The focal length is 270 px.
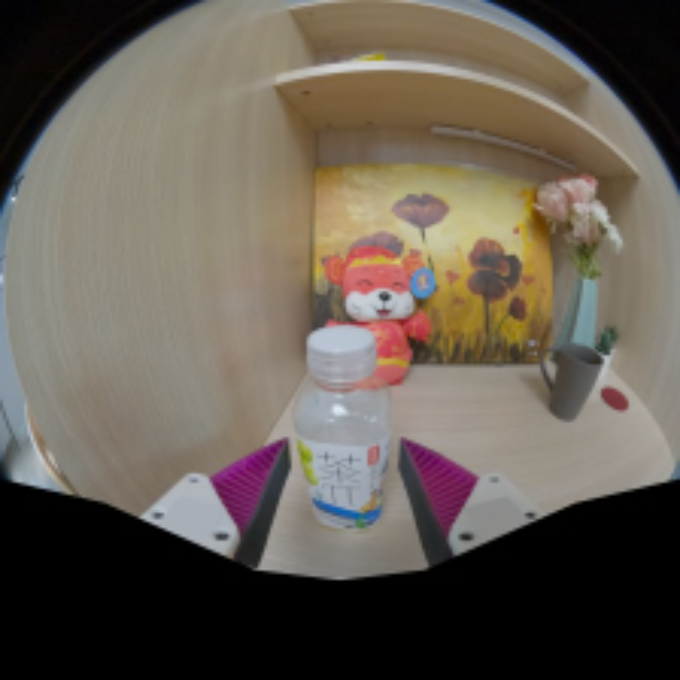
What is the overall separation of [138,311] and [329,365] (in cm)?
13.0

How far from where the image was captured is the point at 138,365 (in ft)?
0.443

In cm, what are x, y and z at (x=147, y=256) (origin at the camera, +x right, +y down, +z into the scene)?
(-12.9, -5.5, 13.5)

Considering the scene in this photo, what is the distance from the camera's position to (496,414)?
33.6 centimetres

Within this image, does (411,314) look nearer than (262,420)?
No

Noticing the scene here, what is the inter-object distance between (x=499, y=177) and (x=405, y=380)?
465 millimetres

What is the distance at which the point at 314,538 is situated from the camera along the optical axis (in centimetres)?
19.1

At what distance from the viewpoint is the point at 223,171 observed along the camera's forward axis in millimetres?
199

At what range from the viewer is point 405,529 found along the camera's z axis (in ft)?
0.635

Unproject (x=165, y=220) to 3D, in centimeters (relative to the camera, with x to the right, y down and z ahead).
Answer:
(-12.6, -8.6, 14.5)

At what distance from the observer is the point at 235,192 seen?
0.228 metres

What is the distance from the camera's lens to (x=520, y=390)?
0.382 meters

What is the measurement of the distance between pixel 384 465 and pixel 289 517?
0.420ft

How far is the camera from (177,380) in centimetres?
17.5

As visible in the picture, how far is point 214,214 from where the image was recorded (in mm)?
202

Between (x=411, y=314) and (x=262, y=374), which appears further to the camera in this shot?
(x=411, y=314)

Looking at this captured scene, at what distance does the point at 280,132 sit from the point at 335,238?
0.233 meters

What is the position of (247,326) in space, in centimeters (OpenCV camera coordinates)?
(-10.4, -1.4, 28.5)

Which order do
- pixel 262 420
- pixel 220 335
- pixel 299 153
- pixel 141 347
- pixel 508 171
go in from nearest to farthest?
pixel 141 347 < pixel 220 335 < pixel 262 420 < pixel 299 153 < pixel 508 171

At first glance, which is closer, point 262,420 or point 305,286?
point 262,420

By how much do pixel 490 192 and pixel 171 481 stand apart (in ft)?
2.114

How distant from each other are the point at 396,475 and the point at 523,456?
0.168m

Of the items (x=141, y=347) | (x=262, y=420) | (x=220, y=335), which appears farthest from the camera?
(x=262, y=420)
